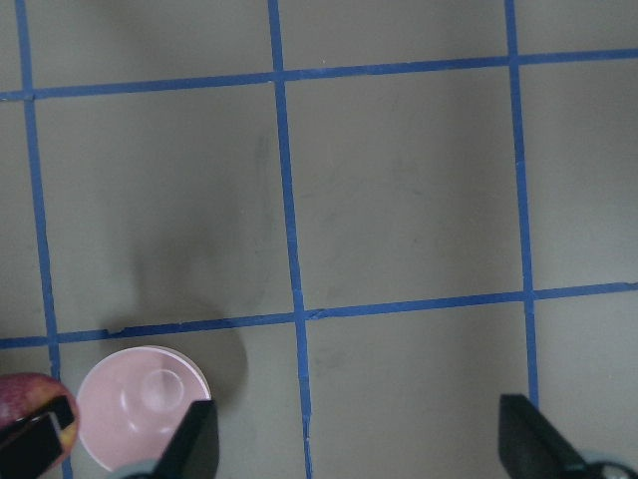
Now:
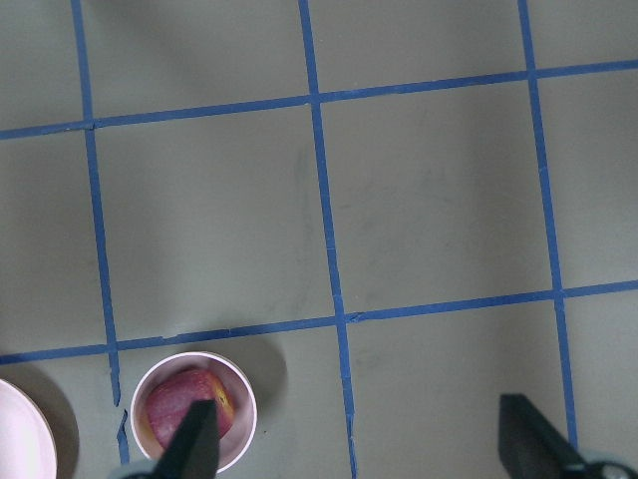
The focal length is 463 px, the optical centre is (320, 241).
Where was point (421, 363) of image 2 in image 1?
[383, 364]
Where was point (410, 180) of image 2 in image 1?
[379, 169]
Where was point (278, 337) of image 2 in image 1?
[233, 333]
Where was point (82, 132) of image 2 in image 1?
[20, 103]
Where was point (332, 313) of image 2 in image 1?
[291, 309]
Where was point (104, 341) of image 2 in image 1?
[43, 333]
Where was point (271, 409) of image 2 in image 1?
[224, 409]
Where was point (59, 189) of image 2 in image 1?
out of view
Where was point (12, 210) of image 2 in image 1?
out of view
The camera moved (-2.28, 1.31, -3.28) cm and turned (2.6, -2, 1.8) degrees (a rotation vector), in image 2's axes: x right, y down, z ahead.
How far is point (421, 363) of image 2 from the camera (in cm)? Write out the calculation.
Match in image 1: (383, 364)
Lens distortion: small
Corrected for the turn = (383, 364) rotated by (-2.6, 2, -1.8) degrees = (405, 385)
Parallax in y = 385 - 363 = 22 px
Pixels from centre = 385 - 241 = 144 px
Depth = (focal length * move down - pixels from centre * move ahead) / parallax = (463 * 1.31 - 144 * (-3.28)) / 22 = (606.53 - (-472.32)) / 22 = 1078.85 / 22 = 49.0 cm
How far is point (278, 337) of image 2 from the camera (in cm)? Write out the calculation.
Match in image 1: (233, 333)
Lens distortion: small
Corrected for the turn = (233, 333) rotated by (-2.6, 2, -1.8) degrees = (252, 357)
Parallax in x = 252 - 278 = -26 px
Pixels from centre = 252 - 320 = -68 px
Depth = (focal length * move right - pixels from centre * move ahead) / parallax = (463 * (-2.28) - (-68) * (-3.28)) / (-26) = (-1055.64 - 223.04) / (-26) = -1278.68 / (-26) = 49.2 cm
